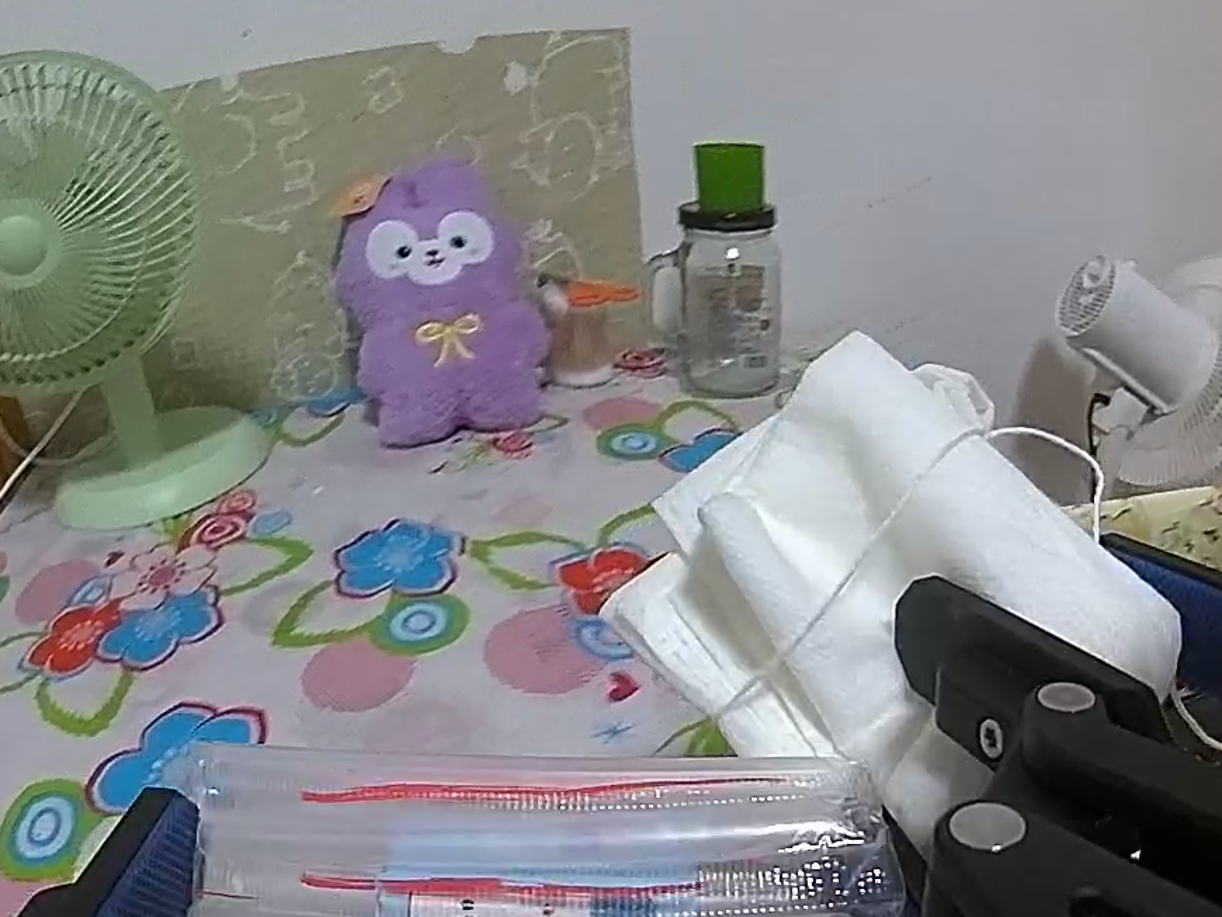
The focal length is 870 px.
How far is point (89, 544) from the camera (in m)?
0.538
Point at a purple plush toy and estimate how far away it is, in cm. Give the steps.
Location: (431, 253)
Edge pixels: (356, 324), (520, 283)
Span in pixels = √((520 − 356)² + (324 − 283)²) = 169 px
True span ≈ 12.1 cm
Distance = focal length × true span ÷ span in pixels = 870 × 12.1 ÷ 169 = 62.3 cm
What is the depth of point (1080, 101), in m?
0.659
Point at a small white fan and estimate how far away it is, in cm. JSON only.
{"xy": [1212, 360], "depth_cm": 60.2}
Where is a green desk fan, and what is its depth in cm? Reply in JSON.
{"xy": [34, 195], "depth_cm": 39.9}
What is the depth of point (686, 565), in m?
0.151
